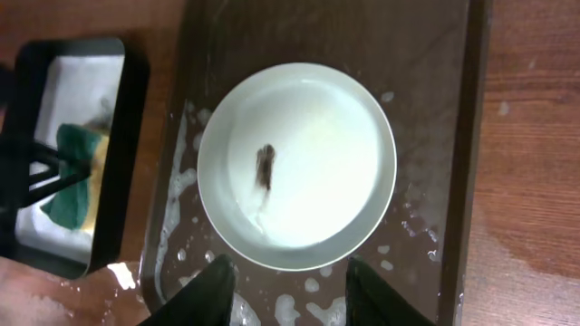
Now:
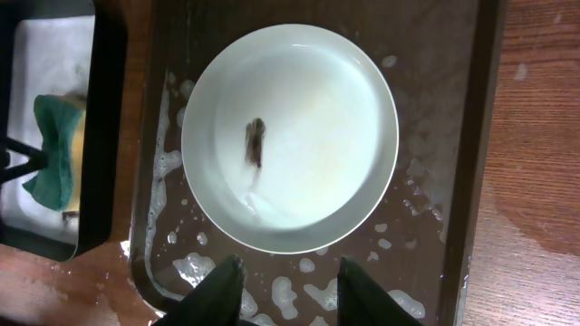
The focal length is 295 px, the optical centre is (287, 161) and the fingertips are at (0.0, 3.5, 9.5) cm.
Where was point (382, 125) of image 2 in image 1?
[382, 153]
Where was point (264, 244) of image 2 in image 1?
[270, 261]
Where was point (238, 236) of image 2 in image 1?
[246, 253]
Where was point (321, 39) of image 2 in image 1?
[327, 76]
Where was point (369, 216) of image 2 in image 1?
[370, 236]
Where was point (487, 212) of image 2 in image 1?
[478, 234]
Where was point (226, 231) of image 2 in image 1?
[234, 247]
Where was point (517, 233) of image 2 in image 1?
[508, 254]
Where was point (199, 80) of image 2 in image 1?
[217, 109]
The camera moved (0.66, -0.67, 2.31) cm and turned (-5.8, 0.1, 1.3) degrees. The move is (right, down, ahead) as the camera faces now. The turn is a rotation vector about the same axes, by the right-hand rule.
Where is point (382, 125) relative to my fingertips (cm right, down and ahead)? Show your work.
In image 1: (382, 153)
Lens distortion: small
Corrected for the turn = (382, 153) rotated by (5.8, -0.1, -1.3) degrees = (382, 121)
Shift in y = 121 - 125 = -4 px, too small to triangulate
Depth by eye ≈ 23.4 cm
Right of the camera = (x - centre x) * depth / focal length = (382 - 287) * 23.4 / 295 = 7.5 cm
Down from the camera = (y - centre y) * depth / focal length = (125 - 161) * 23.4 / 295 = -2.9 cm
From the fingertips = (right, down, depth) - fingertips = (7.5, -2.9, 23.4) - (0.0, 3.5, 9.5) = (7.5, -6.4, 13.9) cm
Between the fingers? no
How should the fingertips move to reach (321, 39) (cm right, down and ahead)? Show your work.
In image 1: (327, 76)
Lens distortion: small
Corrected for the turn = (327, 76) rotated by (5.8, -0.1, -1.3) degrees = (326, 42)
Shift in x = 326 - 321 = 5 px, too small to triangulate
Depth by eye ≈ 24.4 cm
Right of the camera = (x - centre x) * depth / focal length = (321 - 287) * 24.4 / 295 = 2.8 cm
Down from the camera = (y - centre y) * depth / focal length = (39 - 161) * 24.4 / 295 = -10.1 cm
From the fingertips = (right, down, depth) - fingertips = (2.8, -10.1, 24.4) - (0.0, 3.5, 9.5) = (2.8, -13.6, 14.9) cm
Between the fingers? no
